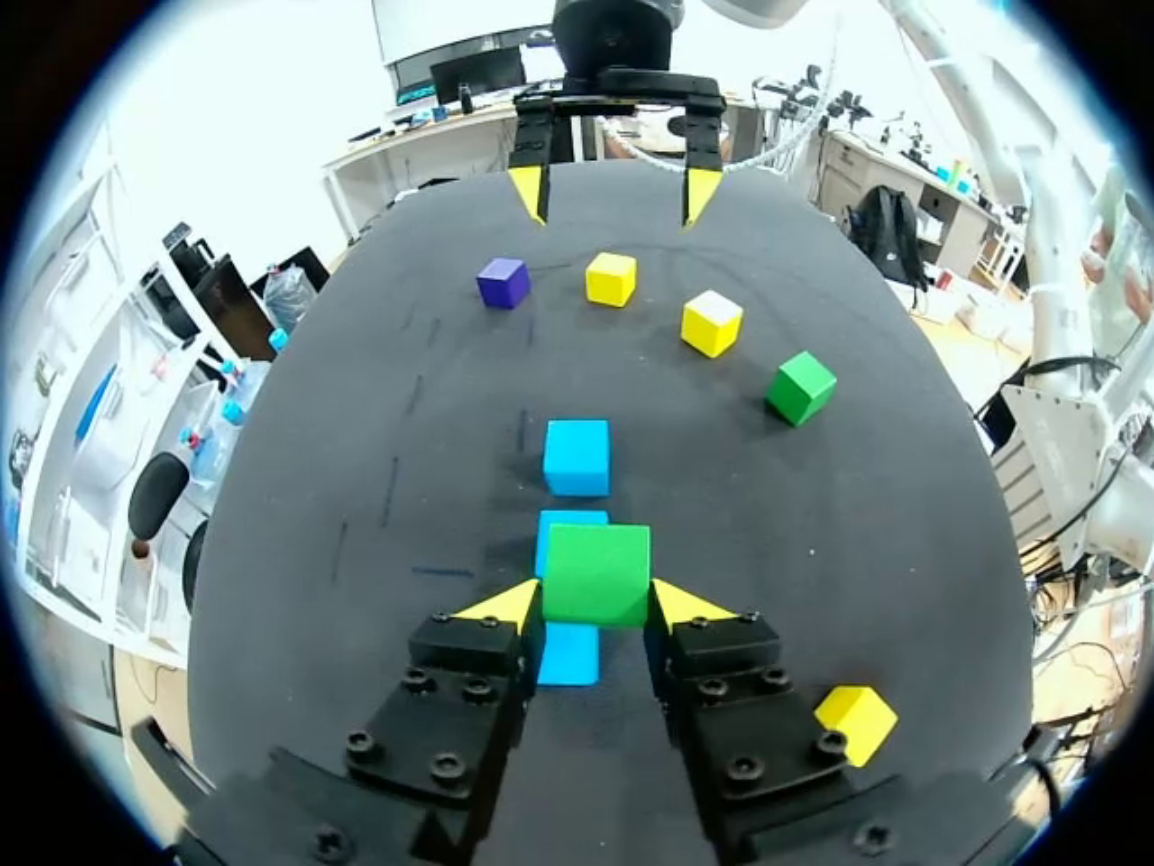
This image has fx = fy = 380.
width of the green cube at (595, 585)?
1.2 inches
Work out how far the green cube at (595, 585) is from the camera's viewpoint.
4.0 inches
